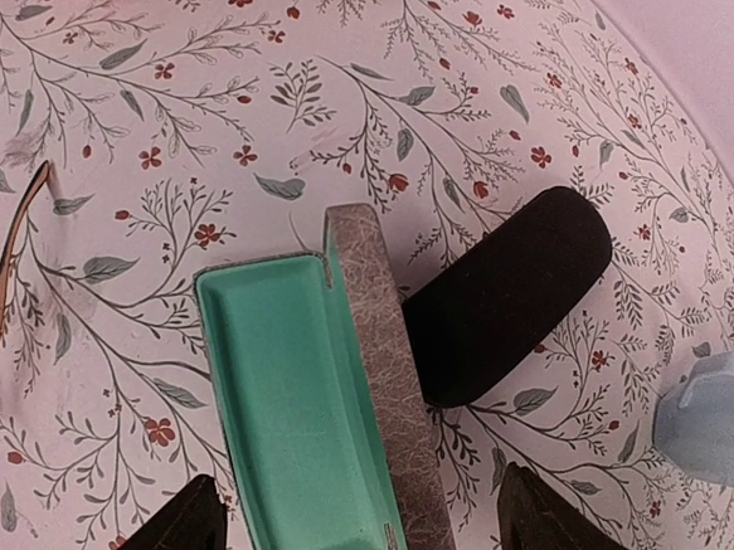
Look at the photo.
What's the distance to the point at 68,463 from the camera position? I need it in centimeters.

16.9

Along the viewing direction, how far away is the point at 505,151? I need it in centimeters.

26.6

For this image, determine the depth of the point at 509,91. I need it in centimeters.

28.0

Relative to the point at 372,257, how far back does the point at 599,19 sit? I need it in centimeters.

19.9

